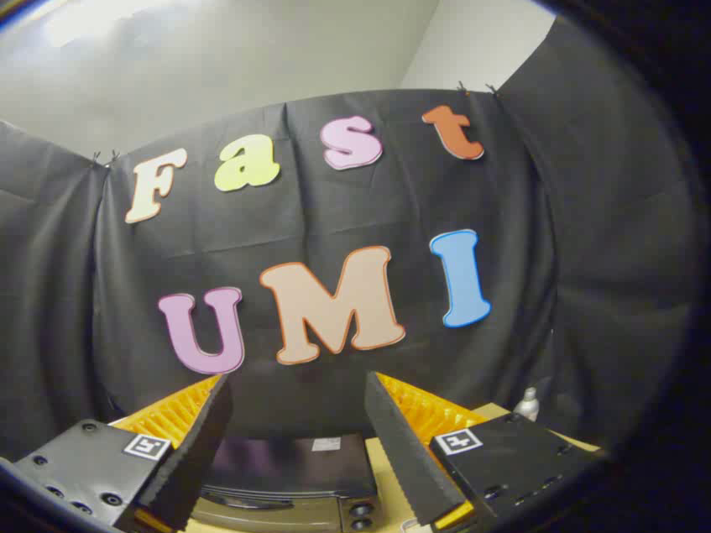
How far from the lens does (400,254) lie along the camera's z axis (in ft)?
2.60

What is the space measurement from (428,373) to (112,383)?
43.93 inches

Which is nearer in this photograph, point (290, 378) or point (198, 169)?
point (290, 378)

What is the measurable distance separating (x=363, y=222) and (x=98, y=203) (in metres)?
1.12

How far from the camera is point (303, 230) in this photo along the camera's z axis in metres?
0.79

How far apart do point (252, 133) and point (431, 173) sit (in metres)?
0.67

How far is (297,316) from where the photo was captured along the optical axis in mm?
733

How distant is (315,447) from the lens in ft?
1.39

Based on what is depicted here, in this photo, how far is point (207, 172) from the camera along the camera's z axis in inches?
32.41

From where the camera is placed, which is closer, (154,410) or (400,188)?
(154,410)

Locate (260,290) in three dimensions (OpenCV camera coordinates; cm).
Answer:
(-26.9, 8.1, 74.9)

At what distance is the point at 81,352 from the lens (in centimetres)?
56.3

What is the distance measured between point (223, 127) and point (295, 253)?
2.246ft

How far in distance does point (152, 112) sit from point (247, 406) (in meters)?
1.72

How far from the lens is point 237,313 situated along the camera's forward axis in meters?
0.73

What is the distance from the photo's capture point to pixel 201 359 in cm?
70.5

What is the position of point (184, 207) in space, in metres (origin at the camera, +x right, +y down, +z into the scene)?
(-0.580, -0.238, 0.795)

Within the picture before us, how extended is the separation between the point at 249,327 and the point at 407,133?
92.1 centimetres

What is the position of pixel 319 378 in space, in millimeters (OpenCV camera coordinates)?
(-90, 366, 717)

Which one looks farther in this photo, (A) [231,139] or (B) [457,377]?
(A) [231,139]

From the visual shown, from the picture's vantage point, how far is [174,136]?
0.85m
